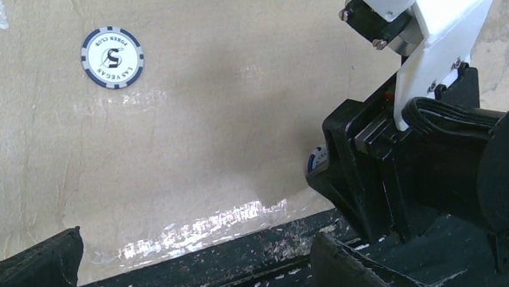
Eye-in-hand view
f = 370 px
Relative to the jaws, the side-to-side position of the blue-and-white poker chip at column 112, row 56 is 60 mm left.
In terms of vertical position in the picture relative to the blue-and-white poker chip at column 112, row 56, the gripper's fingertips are further down.
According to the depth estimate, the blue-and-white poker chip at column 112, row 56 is 244 mm from the camera.
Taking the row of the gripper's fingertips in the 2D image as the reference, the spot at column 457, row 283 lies below it.
